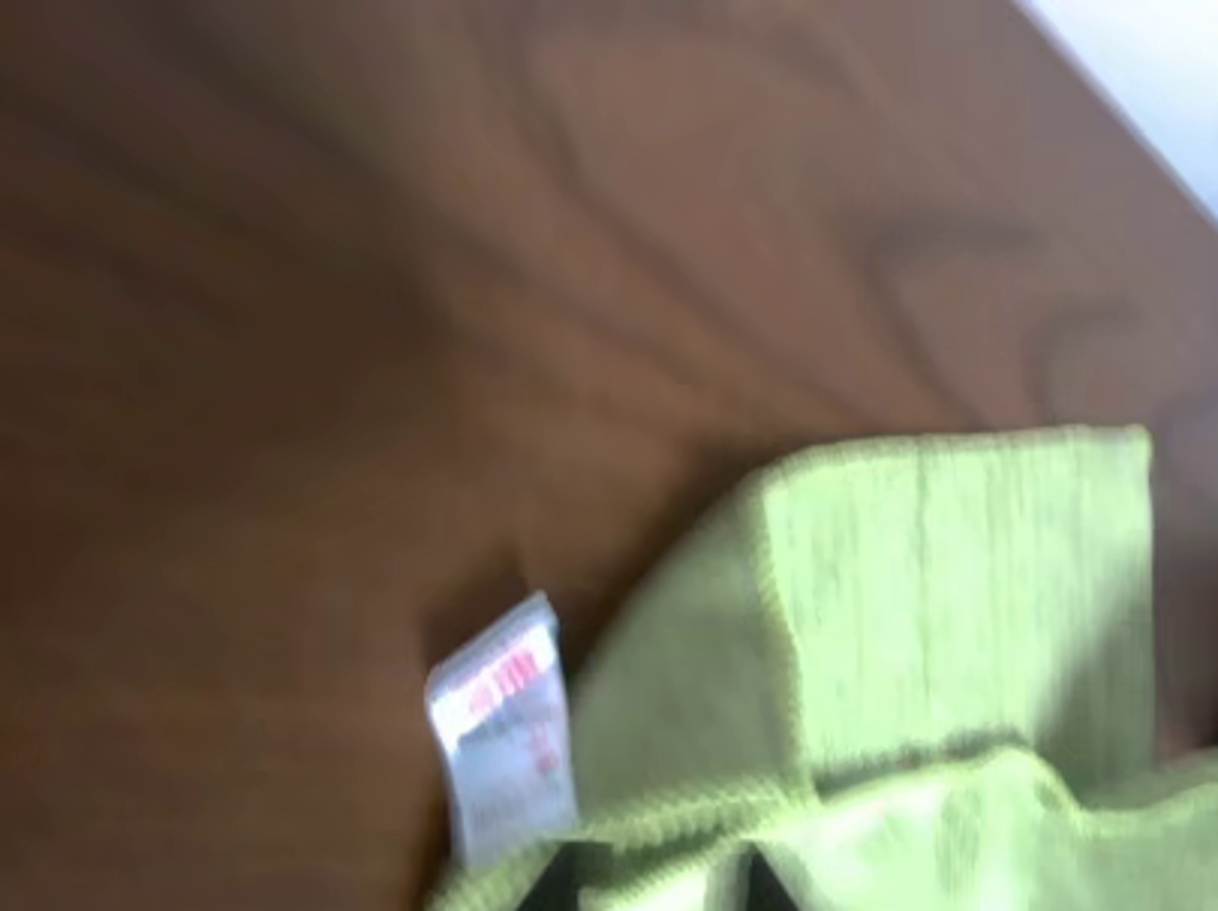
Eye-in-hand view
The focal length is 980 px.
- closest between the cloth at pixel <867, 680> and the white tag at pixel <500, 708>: The white tag.
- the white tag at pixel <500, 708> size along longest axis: 1.4 in.
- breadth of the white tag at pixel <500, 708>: 0.9 in.
